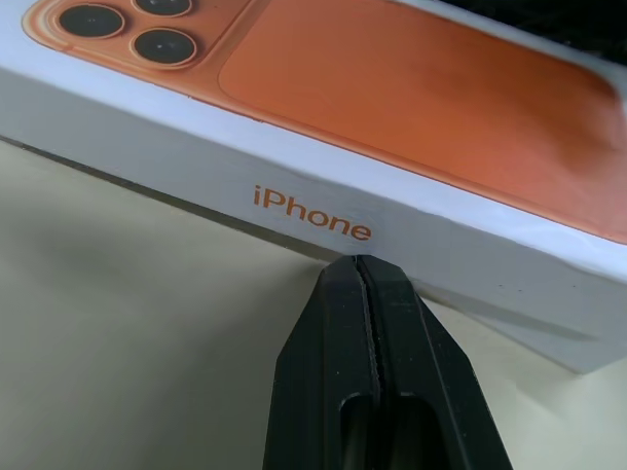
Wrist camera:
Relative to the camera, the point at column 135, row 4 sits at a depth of 9.9 centimeters.
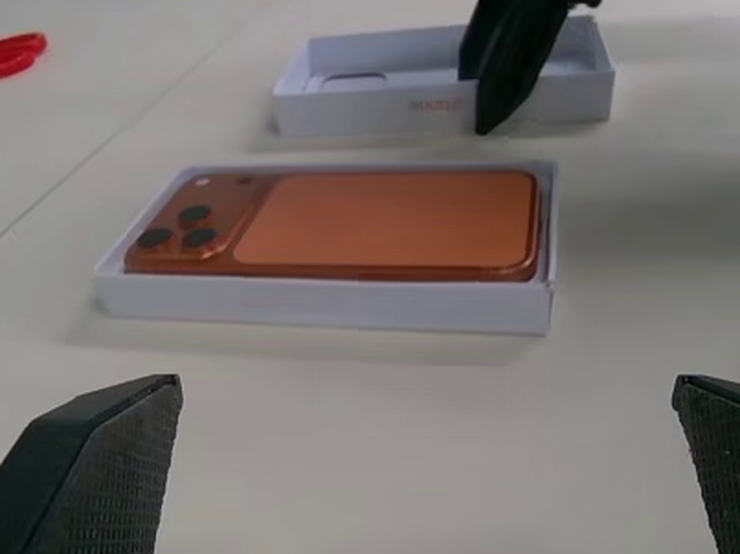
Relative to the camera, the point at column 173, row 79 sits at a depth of 52.1 centimeters.
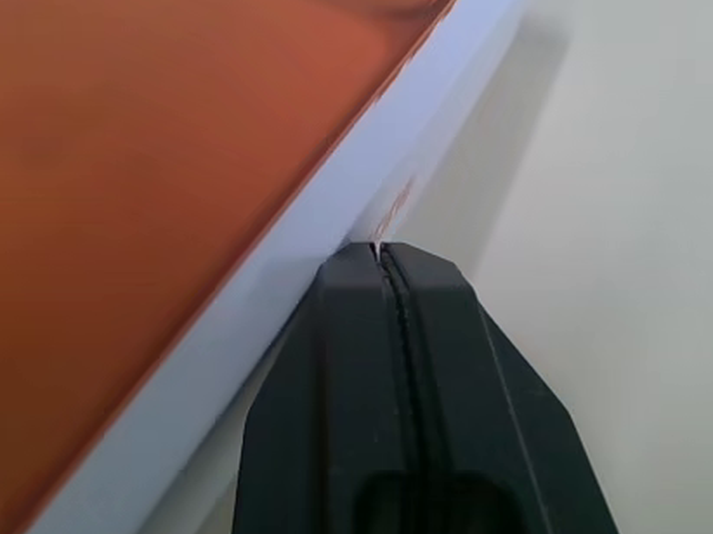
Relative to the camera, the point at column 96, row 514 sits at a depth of 6.9 centimeters.
